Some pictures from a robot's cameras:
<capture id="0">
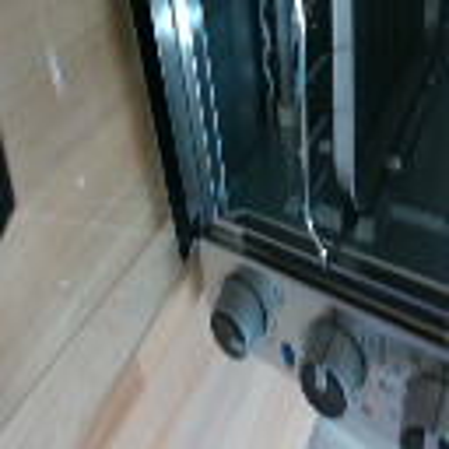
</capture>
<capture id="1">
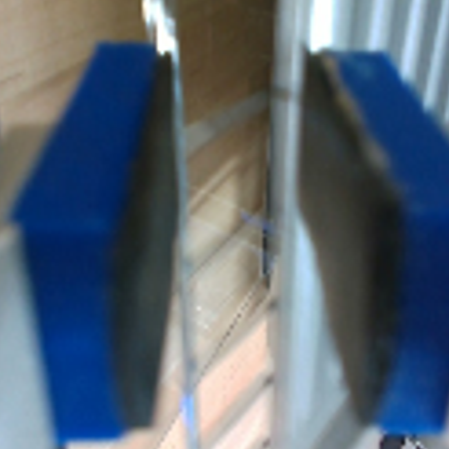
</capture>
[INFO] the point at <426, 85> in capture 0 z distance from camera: 314 mm
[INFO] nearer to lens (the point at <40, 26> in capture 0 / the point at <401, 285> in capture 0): the point at <40, 26> in capture 0
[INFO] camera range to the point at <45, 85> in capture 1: 149 mm
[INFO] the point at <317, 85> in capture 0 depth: 224 mm
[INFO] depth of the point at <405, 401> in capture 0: 233 mm
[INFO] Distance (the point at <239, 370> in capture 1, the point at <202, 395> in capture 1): 46 mm
